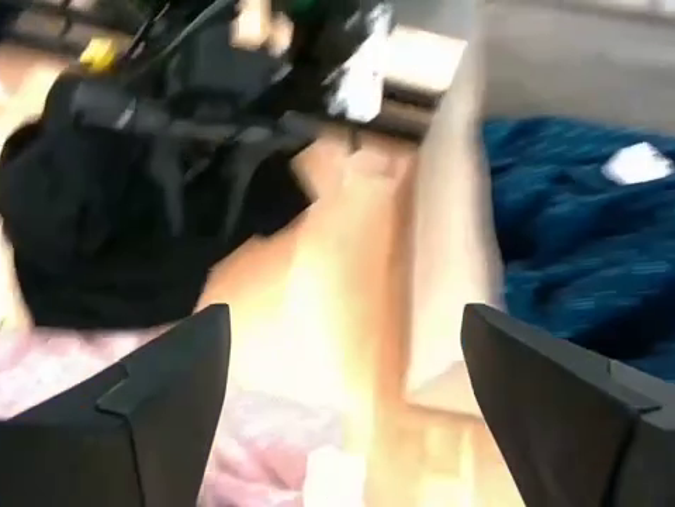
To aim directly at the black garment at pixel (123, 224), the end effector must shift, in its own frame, down.
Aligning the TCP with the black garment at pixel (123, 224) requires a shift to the left.
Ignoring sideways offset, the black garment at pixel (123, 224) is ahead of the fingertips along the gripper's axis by 29.1 centimeters.
